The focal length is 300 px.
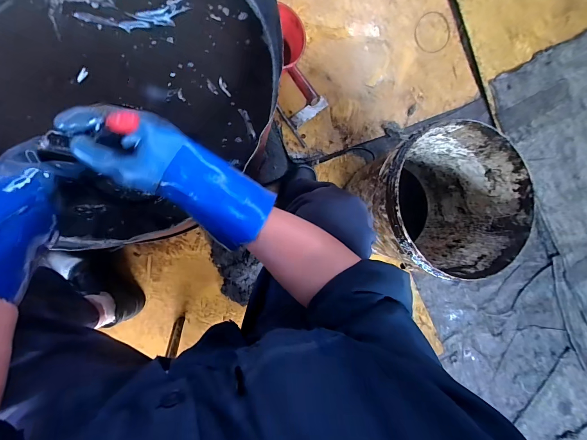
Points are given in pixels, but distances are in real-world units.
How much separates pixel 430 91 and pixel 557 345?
2.419 feet

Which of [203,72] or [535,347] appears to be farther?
[535,347]

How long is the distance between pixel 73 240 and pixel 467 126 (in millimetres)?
714

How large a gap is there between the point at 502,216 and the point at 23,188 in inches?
30.24

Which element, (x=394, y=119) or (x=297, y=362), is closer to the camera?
(x=297, y=362)

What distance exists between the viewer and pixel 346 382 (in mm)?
234

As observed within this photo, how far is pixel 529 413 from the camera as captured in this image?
0.769 m

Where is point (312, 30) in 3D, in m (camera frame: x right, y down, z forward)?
(0.051, -0.519, 0.819)

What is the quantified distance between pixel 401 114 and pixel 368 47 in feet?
0.672

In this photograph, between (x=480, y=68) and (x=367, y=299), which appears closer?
(x=367, y=299)

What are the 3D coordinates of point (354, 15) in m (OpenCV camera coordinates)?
(0.169, -0.573, 0.836)

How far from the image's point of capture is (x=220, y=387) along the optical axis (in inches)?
10.68

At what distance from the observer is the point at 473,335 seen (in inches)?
31.53

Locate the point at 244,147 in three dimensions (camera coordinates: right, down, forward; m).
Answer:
(-0.084, -0.125, 0.514)

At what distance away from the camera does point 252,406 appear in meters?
0.230

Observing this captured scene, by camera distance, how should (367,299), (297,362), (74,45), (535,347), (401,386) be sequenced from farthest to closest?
1. (535,347)
2. (74,45)
3. (367,299)
4. (297,362)
5. (401,386)

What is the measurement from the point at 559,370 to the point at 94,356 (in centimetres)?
101.4

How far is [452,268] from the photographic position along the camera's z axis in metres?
0.615

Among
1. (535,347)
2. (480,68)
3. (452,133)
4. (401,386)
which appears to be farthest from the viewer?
(480,68)

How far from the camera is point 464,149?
2.131 feet

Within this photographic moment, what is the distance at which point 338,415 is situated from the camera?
21.5 cm

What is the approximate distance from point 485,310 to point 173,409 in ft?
2.661

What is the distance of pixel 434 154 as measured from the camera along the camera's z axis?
712mm
